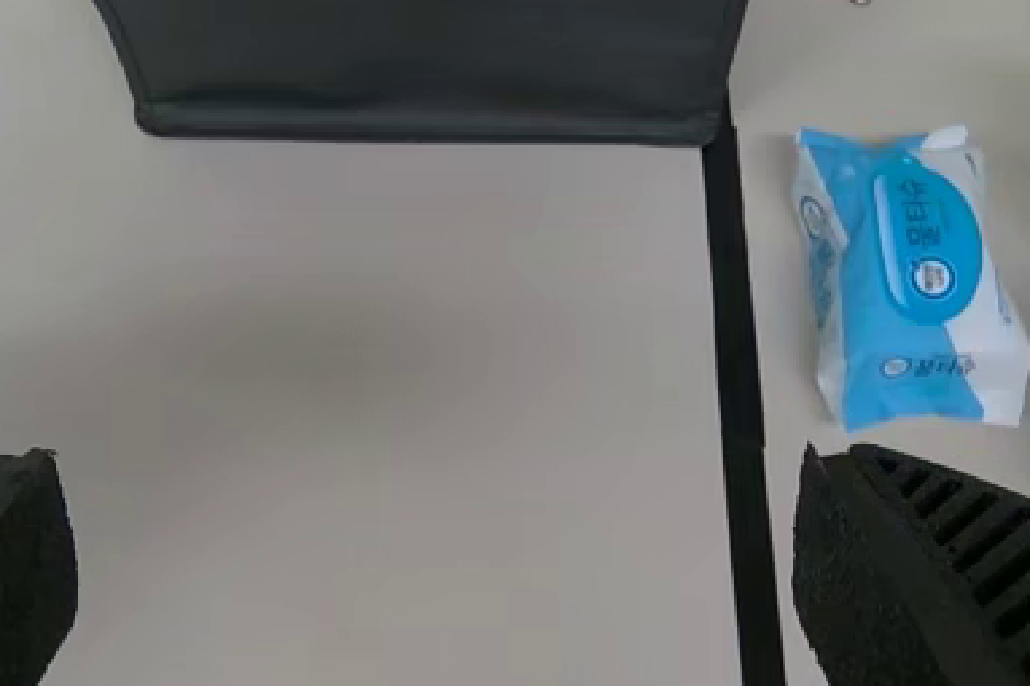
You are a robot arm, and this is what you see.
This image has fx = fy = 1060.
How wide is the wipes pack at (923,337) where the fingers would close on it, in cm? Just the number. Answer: 7.5
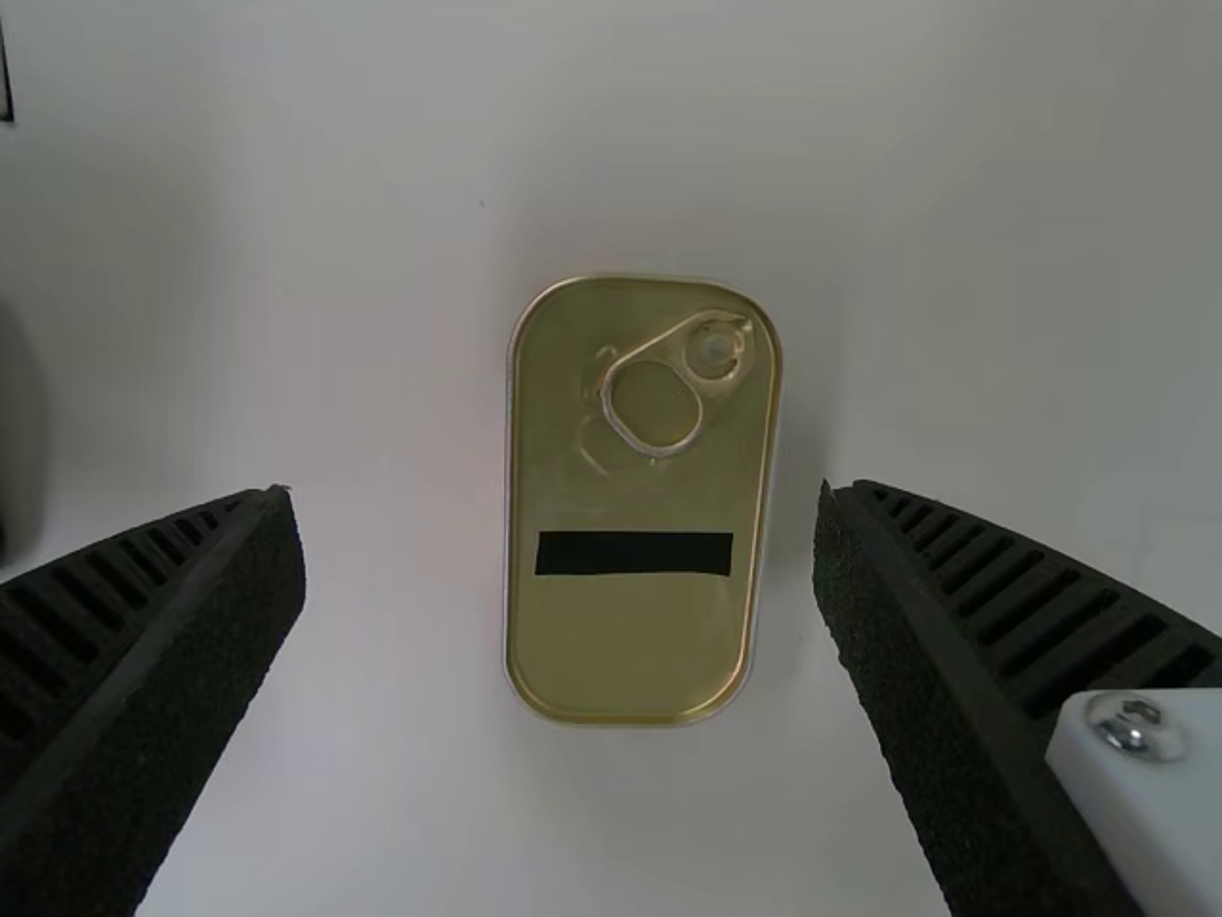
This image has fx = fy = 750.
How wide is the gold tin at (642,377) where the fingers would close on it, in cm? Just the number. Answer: 5.5
